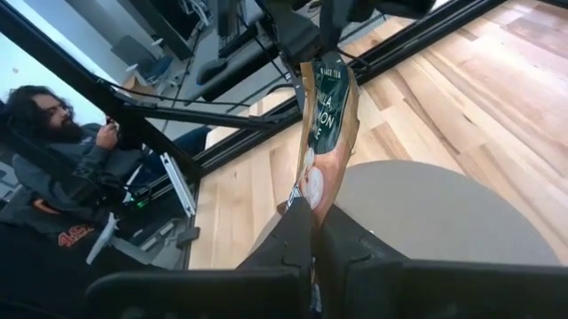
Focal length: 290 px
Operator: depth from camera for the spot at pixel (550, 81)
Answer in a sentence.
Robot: The camera is separated from the spot at pixel (550, 81) by 366mm.
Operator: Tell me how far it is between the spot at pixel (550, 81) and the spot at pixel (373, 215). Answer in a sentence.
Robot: A straight line from the spot at pixel (550, 81) to the spot at pixel (373, 215) would be 285mm long.
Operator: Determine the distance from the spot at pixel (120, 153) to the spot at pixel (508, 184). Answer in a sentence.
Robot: The 3D distance between the spot at pixel (120, 153) and the spot at pixel (508, 184) comes to 1583mm.
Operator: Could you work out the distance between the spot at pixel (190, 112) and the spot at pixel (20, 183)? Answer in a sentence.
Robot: From the spot at pixel (190, 112) to the spot at pixel (20, 183) it is 1259mm.
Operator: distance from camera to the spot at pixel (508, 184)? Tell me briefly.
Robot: The camera depth at the spot at pixel (508, 184) is 319mm.
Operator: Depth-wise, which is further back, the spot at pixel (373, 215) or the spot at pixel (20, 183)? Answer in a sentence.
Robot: Between the spot at pixel (373, 215) and the spot at pixel (20, 183), the object deeper in the scene is the spot at pixel (20, 183).
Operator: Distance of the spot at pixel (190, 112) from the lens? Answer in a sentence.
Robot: Relative to the camera, the spot at pixel (190, 112) sits at a depth of 592mm.
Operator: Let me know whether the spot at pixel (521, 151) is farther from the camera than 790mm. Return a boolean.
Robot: False
